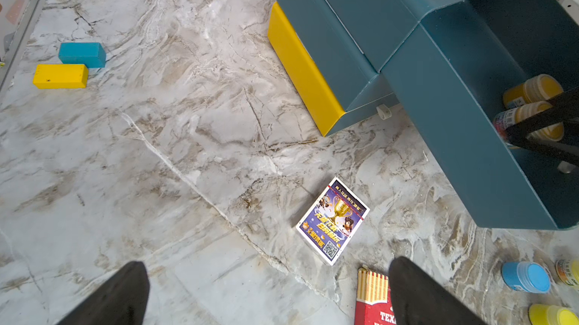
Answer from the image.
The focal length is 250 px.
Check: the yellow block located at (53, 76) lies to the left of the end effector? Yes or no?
Yes.
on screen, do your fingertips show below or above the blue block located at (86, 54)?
In the image, the fingertips are below the blue block located at (86, 54).
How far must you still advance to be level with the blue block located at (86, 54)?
~30 centimeters.
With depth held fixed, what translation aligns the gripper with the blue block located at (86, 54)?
25 centimeters to the left, 1 centimeter up.
